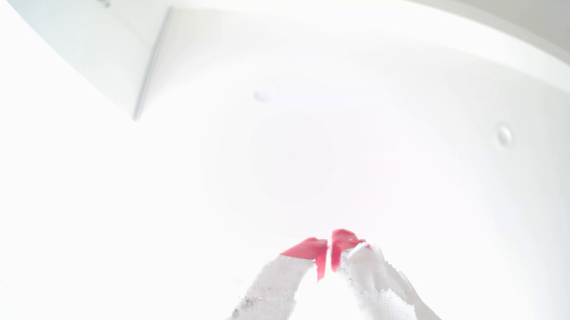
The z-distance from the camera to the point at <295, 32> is 41 cm.
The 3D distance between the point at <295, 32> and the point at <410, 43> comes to 14 cm.
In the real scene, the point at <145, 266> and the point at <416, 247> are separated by 31 cm, point to point.
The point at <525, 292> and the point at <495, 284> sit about 7 cm from each other.
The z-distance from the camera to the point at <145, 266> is 38 cm.
